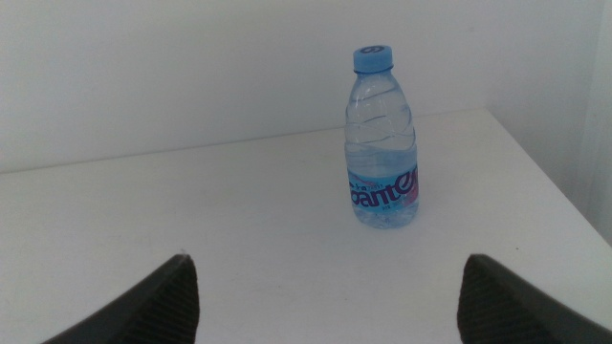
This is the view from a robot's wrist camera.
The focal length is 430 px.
the bottle offset from the jaw tips along pointing direction	0.26 meters
the bottle left/right of gripper	right
